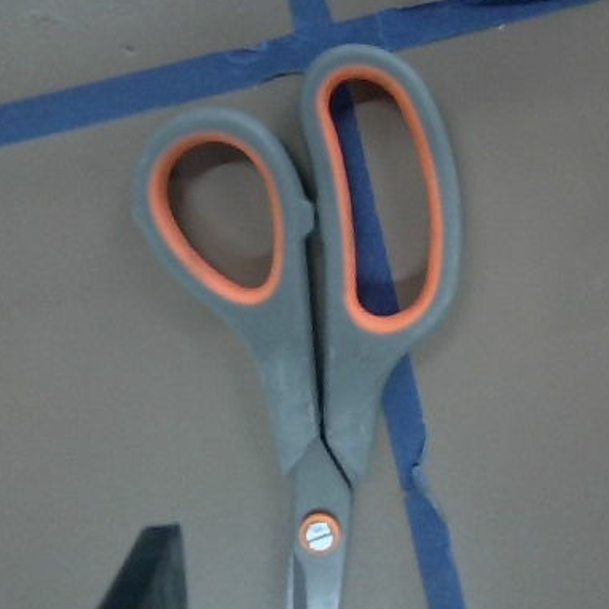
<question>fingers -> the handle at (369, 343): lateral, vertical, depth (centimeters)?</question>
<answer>0.7 cm left / 3.8 cm up / 2.5 cm forward</answer>
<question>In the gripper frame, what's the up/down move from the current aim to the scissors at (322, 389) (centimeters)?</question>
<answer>2.5 cm up</answer>
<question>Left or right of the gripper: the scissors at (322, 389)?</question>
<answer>left</answer>
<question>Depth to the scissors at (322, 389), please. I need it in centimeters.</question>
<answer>18.8 cm</answer>
